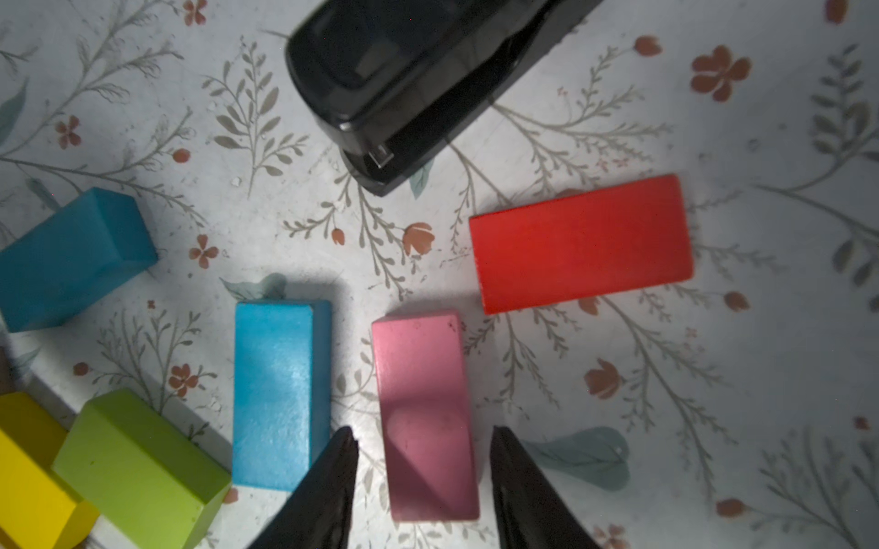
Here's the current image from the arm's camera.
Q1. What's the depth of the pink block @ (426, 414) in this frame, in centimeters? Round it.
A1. 10cm

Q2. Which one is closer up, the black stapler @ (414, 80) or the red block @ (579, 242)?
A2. the black stapler

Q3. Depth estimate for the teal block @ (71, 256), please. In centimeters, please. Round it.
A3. 12cm

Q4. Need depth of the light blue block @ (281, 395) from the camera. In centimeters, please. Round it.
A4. 10cm

